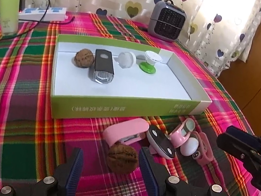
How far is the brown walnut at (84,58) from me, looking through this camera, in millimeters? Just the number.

203

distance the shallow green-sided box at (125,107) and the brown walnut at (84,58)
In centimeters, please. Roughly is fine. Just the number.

10

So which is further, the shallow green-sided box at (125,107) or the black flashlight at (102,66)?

black flashlight

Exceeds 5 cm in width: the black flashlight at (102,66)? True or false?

False

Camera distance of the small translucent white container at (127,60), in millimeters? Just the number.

237

